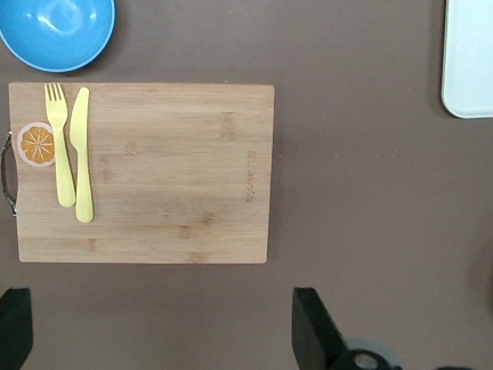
**how far is the cutting board at pixel (143, 171) away from the gripper tips
Don't use digits.**
Four hundred four millimetres

